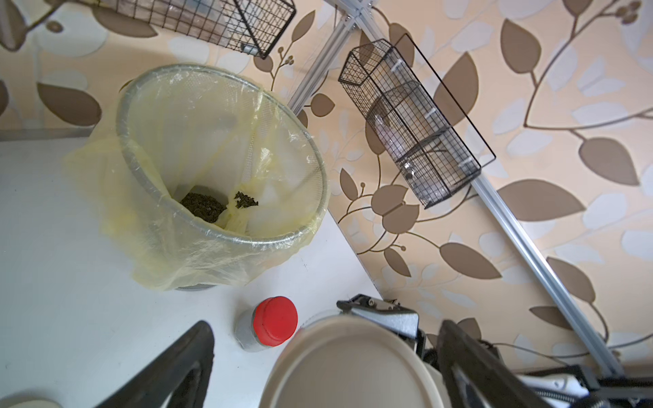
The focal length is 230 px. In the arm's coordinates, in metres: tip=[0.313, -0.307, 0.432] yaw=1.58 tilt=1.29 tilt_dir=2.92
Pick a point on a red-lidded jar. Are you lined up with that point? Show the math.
Red-lidded jar: pixel (266, 326)
Going straight down, the gripper lands at: (154, 401)
Gap right in the picture ≈ 0.098 m
Gap up in the picture ≈ 0.081 m
Picture right, in the arm's axes = (cos(yaw), sin(yaw)) = (cos(1.58), sin(1.58)) = (-0.009, 1.000)
Picture up, in the arm's axes = (-sin(yaw), cos(yaw)) = (-1.000, -0.009)
Move = gap right × picture right + gap up × picture up = 0.098 × (-0.009, 1.000) + 0.081 × (-1.000, -0.009) = (-0.082, 0.097) m
Target = tip + move = (0.313, -0.307) + (-0.082, 0.097) = (0.231, -0.210) m
Length of the move = √((-0.082)² + 0.097²) = 0.127 m
Lined up (within 0.02 m)? 0.127 ≥ 0.02, so no
